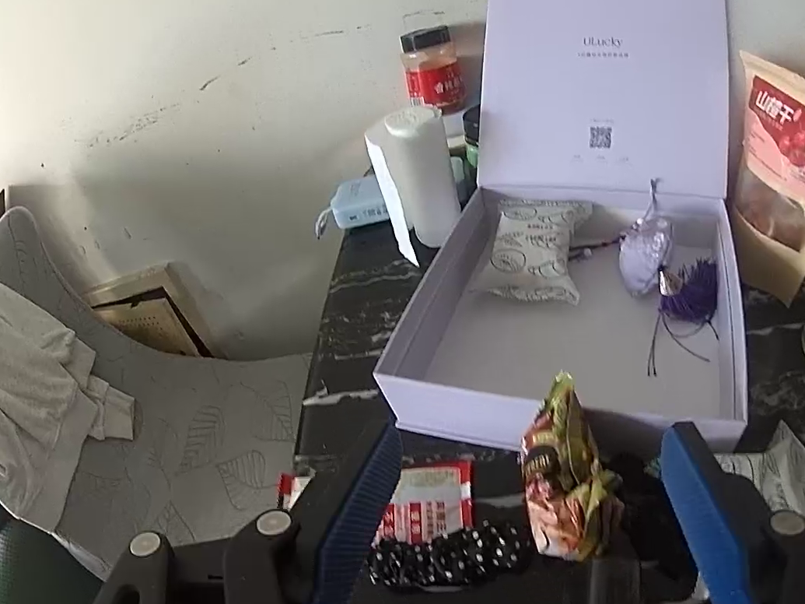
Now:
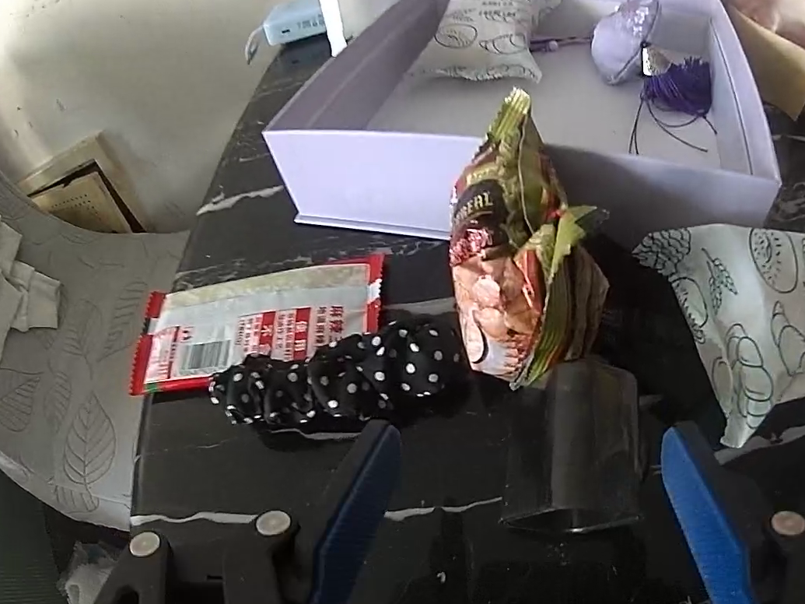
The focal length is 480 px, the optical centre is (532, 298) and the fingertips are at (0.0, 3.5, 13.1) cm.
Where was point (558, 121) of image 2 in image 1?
[593, 342]
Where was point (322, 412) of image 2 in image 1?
[439, 578]
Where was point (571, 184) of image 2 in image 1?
[602, 433]
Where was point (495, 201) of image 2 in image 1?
[552, 461]
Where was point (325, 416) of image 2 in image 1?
[441, 579]
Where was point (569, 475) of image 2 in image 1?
out of view
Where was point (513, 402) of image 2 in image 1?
[564, 567]
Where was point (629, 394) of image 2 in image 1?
[636, 570]
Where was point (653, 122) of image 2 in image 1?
[667, 334]
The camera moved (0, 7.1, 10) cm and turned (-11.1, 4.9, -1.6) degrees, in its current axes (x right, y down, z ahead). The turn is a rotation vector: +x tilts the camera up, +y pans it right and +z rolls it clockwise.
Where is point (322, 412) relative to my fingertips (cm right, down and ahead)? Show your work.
Match in image 1: (439, 578)
Lens distortion: noticeable, but triangulation still works here
With the camera's turn undone = (439, 578) rotated by (11.1, -4.9, 1.6) degrees = (399, 466)
Disparity in x = 399 - 322 = 77 px
Pixels from centre = 399 - 532 = -133 px
Depth = (focal length * move right - pixels from centre * move ahead) / disparity = (480 * 0 - (-133) * 10) / 77 = (0 - (-1330)) / 77 = 1330 / 77 = 17.3 cm
Right of the camera ~ -8.3 cm
Down from the camera ~ 4.5 cm
From the fingertips = (right, down, depth) - fingertips = (-8.3, 4.5, 17.3) - (0.0, 3.5, 13.1) = (-8.3, 1.0, 4.2) cm
Between the fingers? no
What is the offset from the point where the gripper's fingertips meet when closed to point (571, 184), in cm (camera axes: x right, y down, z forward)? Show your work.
Match in image 1: (602, 433)
Lens distortion: small
With the camera's turn undone = (602, 433) rotated by (11.1, -4.9, 1.6) degrees = (556, 337)
Disparity in y = 337 - 184 = 153 px
Pixels from centre = 337 - 298 = 39 px
Depth = (focal length * move down - pixels from centre * move ahead) / disparity = (480 * 7.1 - 39 * 10) / 153 = (3408 - 390) / 153 = 3018 / 153 = 19.7 cm
Right of the camera = (x - centre x) * depth / focal length = (571 - 532) * 19.7 / 480 = 1.6 cm
Down from the camera = (y - centre y) * depth / focal length = (184 - 298) * 19.7 / 480 = -4.7 cm
From the fingertips = (right, down, depth) - fingertips = (1.6, -4.7, 19.7) - (0.0, 3.5, 13.1) = (1.6, -8.2, 6.6) cm
Between the fingers? no
